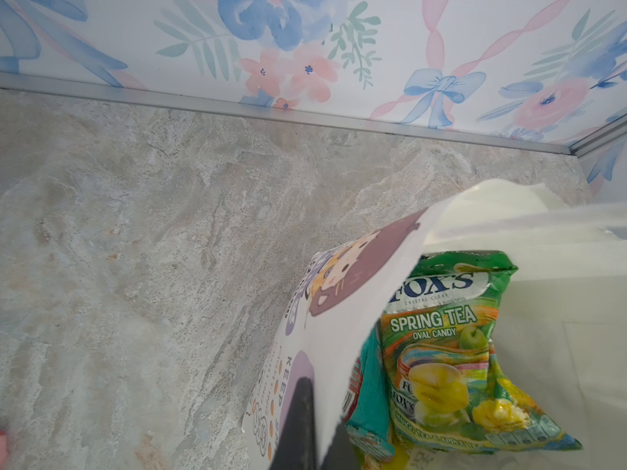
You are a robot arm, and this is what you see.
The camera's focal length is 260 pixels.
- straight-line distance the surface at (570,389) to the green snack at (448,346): 12.3 cm
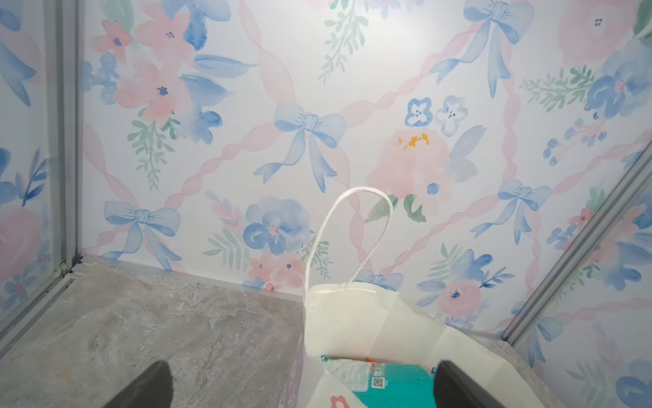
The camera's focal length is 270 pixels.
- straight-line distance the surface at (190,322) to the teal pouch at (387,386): 37.9 cm
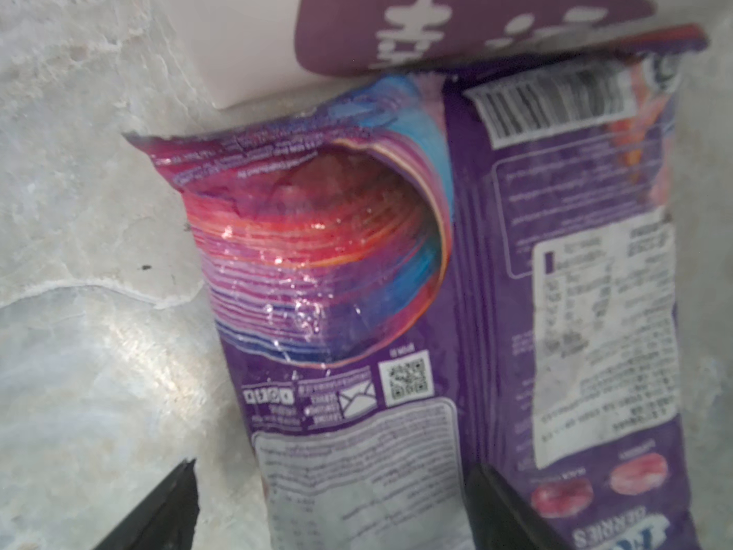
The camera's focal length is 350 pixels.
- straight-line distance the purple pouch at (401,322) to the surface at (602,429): 7.1 cm
